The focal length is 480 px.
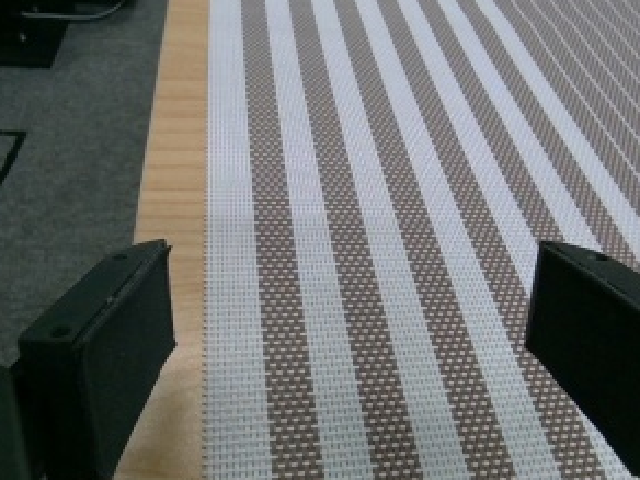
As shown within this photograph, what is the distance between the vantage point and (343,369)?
0.396 ft

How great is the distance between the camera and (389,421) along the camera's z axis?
0.375 ft

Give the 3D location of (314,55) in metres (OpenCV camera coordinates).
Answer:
(-0.002, -0.078, 0.202)

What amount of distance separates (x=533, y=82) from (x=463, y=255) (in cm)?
11.3

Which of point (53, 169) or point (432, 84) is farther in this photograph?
point (53, 169)

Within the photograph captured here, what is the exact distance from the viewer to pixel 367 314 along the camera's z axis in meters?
0.131

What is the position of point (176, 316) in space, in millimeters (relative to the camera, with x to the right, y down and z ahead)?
(-37, 20, 123)

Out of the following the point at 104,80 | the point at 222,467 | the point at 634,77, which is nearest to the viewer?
the point at 222,467

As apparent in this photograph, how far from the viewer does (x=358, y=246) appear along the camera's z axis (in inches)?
5.69

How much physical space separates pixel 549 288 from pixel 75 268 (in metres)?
0.894

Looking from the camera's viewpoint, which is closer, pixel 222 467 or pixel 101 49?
pixel 222 467

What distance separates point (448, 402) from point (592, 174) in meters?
0.115

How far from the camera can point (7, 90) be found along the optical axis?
110.0cm

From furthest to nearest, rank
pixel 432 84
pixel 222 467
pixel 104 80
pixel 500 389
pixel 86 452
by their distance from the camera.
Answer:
pixel 104 80
pixel 432 84
pixel 500 389
pixel 222 467
pixel 86 452

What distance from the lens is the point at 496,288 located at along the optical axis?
0.143m

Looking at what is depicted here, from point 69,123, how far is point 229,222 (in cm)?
109.4

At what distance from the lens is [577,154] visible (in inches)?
7.37

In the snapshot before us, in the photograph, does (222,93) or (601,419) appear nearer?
(601,419)

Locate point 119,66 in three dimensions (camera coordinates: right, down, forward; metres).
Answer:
(-0.515, -0.445, 1.207)

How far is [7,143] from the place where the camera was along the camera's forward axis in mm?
1001

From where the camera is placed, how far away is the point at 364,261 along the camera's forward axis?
0.142m

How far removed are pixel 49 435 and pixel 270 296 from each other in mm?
70

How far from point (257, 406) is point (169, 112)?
10.9 cm
